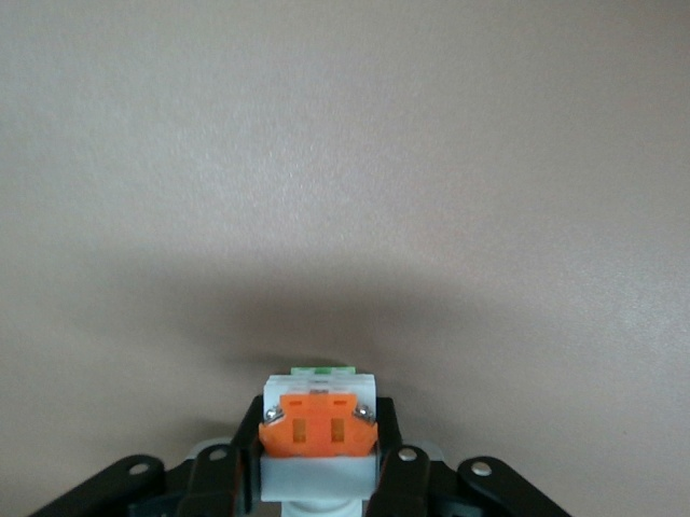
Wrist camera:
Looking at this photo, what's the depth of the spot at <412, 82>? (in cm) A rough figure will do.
Roughly 15 centimeters.
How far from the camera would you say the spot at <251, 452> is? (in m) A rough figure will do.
I'd say 0.13 meters.
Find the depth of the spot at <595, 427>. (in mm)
The spot at <595, 427> sits about 171 millimeters away.
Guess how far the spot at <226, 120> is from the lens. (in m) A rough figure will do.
I'd say 0.15 meters.
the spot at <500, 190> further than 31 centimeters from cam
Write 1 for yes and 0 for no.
0
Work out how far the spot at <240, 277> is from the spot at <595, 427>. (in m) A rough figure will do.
Looks like 0.16 meters.
